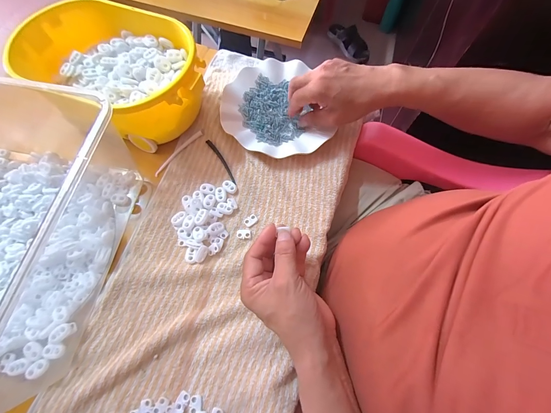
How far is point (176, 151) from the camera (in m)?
0.390
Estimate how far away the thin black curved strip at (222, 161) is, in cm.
38.9
